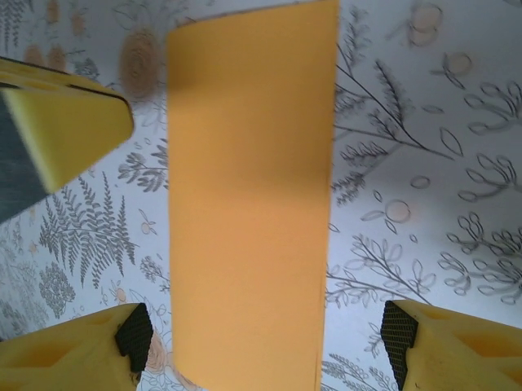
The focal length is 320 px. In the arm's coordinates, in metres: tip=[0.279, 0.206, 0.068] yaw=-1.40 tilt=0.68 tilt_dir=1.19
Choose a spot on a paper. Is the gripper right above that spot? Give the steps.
Paper: pixel (249, 187)
Going straight down, the gripper lands at: (339, 264)
Error right in the picture ≈ -0.047 m
Error up in the picture ≈ 0.032 m
Picture right, in the arm's axes = (cos(yaw), sin(yaw)) = (cos(-1.40), sin(-1.40)) = (0.170, -0.985)
Picture up, in the arm's axes = (-sin(yaw), cos(yaw)) = (0.985, 0.170)
Move = error right · picture right + error up · picture up = -0.047 · (0.170, -0.985) + 0.032 · (0.985, 0.170) = (0.024, 0.052) m
Goal = tip + move = (0.279, 0.206) + (0.024, 0.052) = (0.303, 0.258) m
Length of the move = √(0.024² + 0.052²) = 0.057 m
Lined up (within 0.02 m)? 0.057 ≥ 0.02, so no
